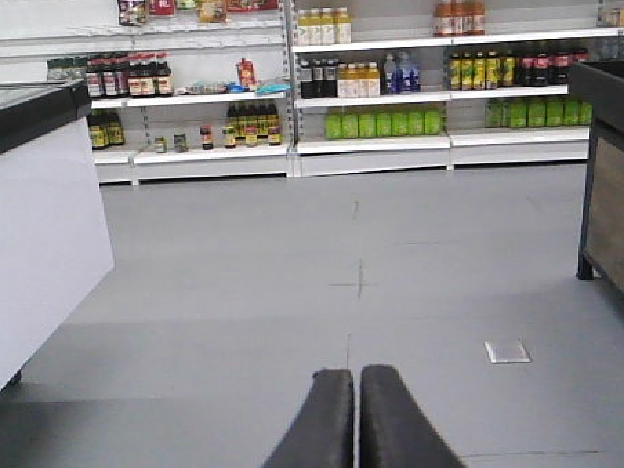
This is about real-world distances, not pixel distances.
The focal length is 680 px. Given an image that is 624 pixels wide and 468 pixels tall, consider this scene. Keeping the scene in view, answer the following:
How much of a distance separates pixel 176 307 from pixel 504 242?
4.469 ft

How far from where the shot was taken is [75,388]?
196.5cm

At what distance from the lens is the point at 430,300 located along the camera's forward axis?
2331 mm

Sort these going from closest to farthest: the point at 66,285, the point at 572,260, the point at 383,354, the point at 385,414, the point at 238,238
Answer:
the point at 385,414 → the point at 66,285 → the point at 383,354 → the point at 572,260 → the point at 238,238

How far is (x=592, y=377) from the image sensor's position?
72.28 inches

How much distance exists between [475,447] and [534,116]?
2967mm

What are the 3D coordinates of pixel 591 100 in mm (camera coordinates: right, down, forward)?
(843, -405, 2039)

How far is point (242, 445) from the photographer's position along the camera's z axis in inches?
64.65

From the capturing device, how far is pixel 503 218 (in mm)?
3094

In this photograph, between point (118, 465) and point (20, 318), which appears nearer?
point (20, 318)

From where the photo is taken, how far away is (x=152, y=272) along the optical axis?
9.021 feet

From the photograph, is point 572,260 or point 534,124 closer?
point 572,260

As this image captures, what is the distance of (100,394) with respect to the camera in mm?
1932

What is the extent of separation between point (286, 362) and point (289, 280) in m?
0.619

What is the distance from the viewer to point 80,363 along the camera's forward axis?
6.883ft

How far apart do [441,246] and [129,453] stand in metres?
1.566

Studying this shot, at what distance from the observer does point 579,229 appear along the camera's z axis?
2.922 meters

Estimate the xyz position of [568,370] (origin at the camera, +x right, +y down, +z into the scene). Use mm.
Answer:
(717, 384, 1882)

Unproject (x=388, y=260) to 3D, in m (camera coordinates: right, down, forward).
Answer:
(0.303, 0.105, 2.706)

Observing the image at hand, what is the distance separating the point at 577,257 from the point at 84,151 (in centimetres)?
186.3

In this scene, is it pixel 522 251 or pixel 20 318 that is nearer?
pixel 20 318

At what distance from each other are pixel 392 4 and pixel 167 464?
3233 mm

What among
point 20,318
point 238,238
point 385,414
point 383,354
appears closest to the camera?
point 385,414
